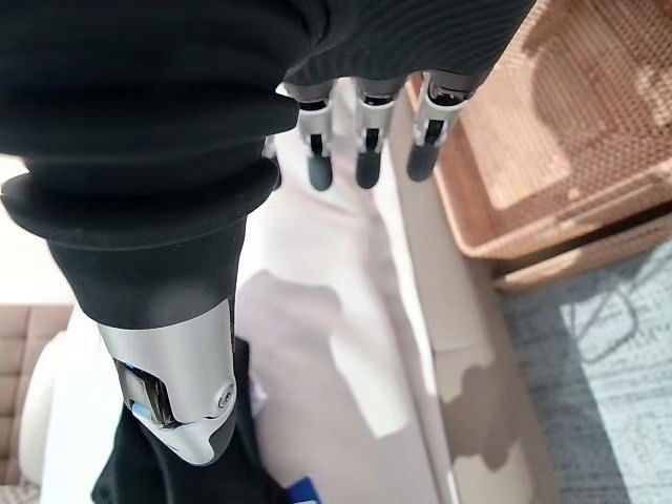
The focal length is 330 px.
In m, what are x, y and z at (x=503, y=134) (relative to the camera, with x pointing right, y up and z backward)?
(0.291, 0.212, -0.540)

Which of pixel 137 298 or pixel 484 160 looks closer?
pixel 137 298

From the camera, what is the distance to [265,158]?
0.070 metres

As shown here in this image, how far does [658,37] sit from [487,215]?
0.281 meters

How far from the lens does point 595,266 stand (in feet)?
1.671

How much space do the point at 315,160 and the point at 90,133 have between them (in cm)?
12.4

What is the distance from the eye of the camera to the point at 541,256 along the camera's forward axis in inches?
19.01

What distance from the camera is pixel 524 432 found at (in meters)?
0.391

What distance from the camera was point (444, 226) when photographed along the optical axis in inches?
18.70

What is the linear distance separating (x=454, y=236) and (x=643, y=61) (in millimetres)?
312

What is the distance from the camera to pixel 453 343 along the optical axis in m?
0.423

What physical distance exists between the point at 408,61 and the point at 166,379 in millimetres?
97

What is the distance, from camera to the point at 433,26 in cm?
7.6

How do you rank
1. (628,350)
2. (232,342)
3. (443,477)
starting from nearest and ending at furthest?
(232,342) → (443,477) → (628,350)

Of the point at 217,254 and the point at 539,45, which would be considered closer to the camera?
the point at 217,254

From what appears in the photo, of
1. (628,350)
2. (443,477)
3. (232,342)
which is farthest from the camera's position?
(628,350)

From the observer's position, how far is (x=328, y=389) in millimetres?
365

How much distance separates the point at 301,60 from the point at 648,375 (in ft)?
2.093

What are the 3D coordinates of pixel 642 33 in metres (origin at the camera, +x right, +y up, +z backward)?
(0.403, 0.294, -0.409)

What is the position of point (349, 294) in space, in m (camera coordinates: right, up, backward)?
(0.033, -0.035, -0.412)

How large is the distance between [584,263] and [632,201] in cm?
16.1

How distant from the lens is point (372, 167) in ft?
0.553
